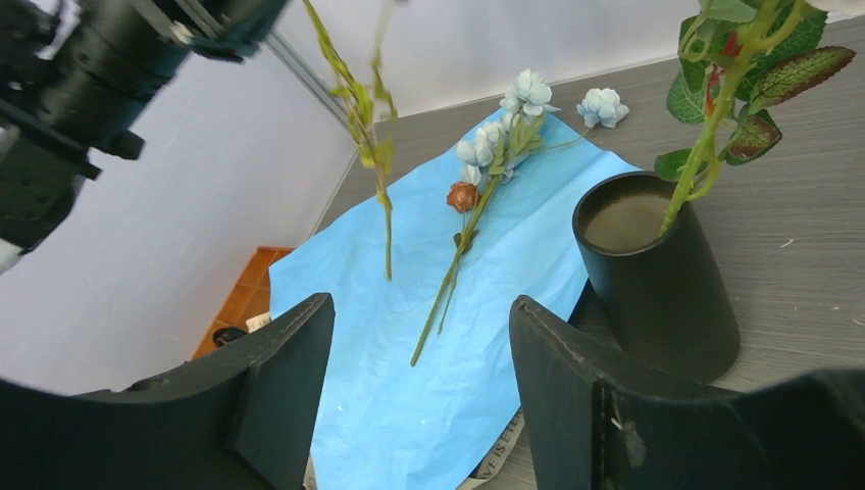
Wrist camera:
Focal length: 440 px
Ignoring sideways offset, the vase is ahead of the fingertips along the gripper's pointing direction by 8 centimetres.
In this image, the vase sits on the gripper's right.
